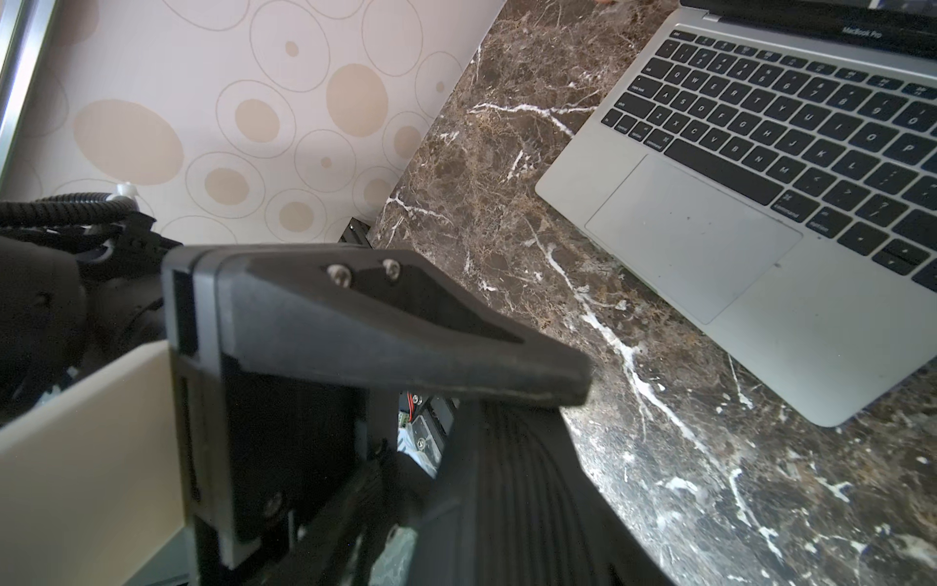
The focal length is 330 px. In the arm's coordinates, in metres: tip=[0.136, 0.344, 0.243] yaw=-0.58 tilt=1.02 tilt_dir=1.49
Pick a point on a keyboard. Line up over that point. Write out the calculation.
Keyboard: pixel (815, 137)
Going straight down, the gripper lands at: (644, 450)
Gap right in the image ≈ 0.151 m
Gap up in the image ≈ 0.196 m
Image right, in the arm's axes = (cos(yaw), sin(yaw)) = (cos(-0.58), sin(-0.58)) = (0.836, -0.548)
Image up, in the arm's axes = (-sin(yaw), cos(yaw)) = (0.548, 0.836)
Move = gap right · image right + gap up · image up = 0.151 · (0.836, -0.548) + 0.196 · (0.548, 0.836) = (0.234, 0.081) m
Target = tip + move = (0.136, 0.344) + (0.234, 0.081) = (0.370, 0.425) m
Distance to move = √(0.234² + 0.081²) = 0.248 m
Already lined up (within 0.02 m)? 0.248 ≥ 0.02, so no
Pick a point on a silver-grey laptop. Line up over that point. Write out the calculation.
Silver-grey laptop: pixel (746, 172)
Going straight down, the gripper lands at: (644, 450)
Gap right in the image ≈ 0.111 m
Gap up in the image ≈ 0.189 m
Image right, in the arm's axes = (cos(yaw), sin(yaw)) = (cos(-0.58), sin(-0.58)) = (0.836, -0.548)
Image up, in the arm's axes = (-sin(yaw), cos(yaw)) = (0.548, 0.836)
Move = gap right · image right + gap up · image up = 0.111 · (0.836, -0.548) + 0.189 · (0.548, 0.836) = (0.196, 0.097) m
Target = tip + move = (0.136, 0.344) + (0.196, 0.097) = (0.332, 0.441) m
Distance to move = √(0.196² + 0.097²) = 0.219 m
Already lined up (within 0.02 m)? 0.219 ≥ 0.02, so no
